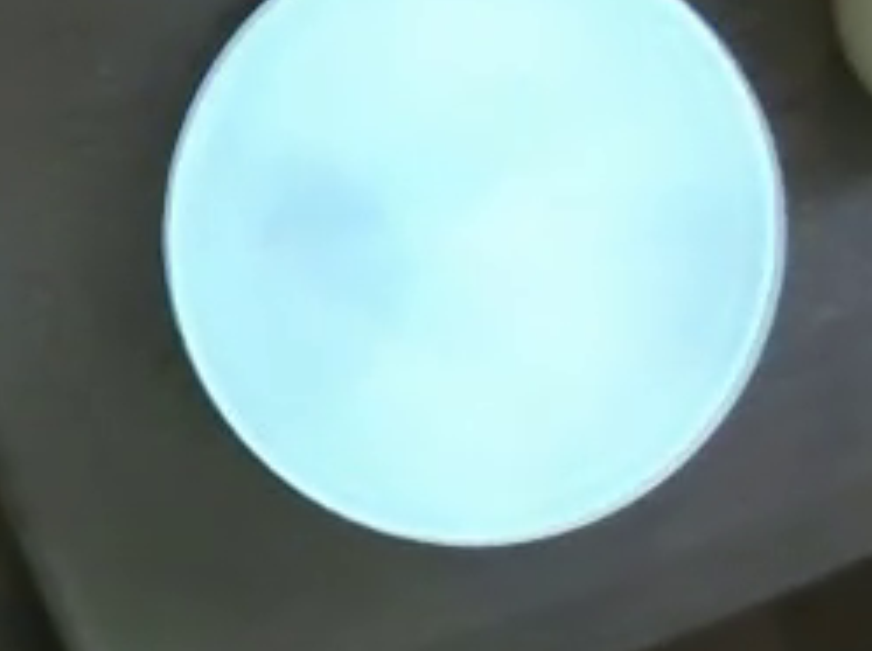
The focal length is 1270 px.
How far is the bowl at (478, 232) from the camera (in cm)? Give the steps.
True size ≈ 12.6 cm
Opposite edges: (253, 12), (694, 452)
Size in the image = √((694 − 253)² + (452 − 12)²) = 623 px
Distance = focal length × true size ÷ size in the image = 1270 × 12.6 ÷ 623 = 25.7 cm
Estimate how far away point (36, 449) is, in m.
0.289
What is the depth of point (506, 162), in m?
0.252
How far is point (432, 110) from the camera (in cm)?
25.2
